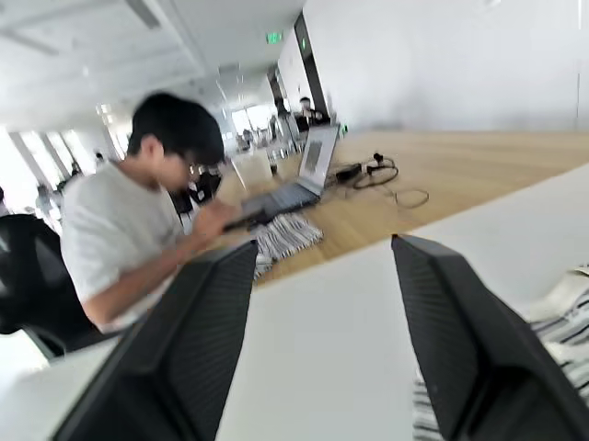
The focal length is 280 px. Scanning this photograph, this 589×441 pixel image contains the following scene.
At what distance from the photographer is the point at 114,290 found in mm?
619

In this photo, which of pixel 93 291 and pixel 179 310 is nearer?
pixel 179 310

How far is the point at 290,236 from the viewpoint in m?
0.690

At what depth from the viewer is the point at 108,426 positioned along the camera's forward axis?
0.150 feet

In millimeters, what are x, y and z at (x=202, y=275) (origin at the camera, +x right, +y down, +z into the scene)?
(-26, 10, 69)

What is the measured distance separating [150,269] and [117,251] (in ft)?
0.266

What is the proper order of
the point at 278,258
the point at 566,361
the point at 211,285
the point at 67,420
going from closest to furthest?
1. the point at 67,420
2. the point at 211,285
3. the point at 566,361
4. the point at 278,258

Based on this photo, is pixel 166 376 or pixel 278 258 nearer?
pixel 166 376

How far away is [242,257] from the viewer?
8.7 cm

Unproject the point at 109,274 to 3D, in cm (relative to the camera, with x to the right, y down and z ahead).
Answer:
(-44.2, 8.7, 62.3)

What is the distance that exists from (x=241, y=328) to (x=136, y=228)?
0.719 metres

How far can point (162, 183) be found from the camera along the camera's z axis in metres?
0.757

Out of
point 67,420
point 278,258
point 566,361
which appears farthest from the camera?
point 278,258

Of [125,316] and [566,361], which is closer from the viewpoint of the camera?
[566,361]

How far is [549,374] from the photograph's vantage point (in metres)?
0.045

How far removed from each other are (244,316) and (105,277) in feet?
2.255

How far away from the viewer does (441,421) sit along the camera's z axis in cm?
6.9

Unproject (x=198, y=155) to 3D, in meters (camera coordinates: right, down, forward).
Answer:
(-0.287, -0.211, 0.738)

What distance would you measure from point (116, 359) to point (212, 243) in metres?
0.814

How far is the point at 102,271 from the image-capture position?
0.620 meters

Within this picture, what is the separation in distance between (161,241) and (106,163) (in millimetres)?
240

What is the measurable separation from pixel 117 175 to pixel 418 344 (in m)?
0.820

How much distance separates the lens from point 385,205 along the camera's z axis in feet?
2.302
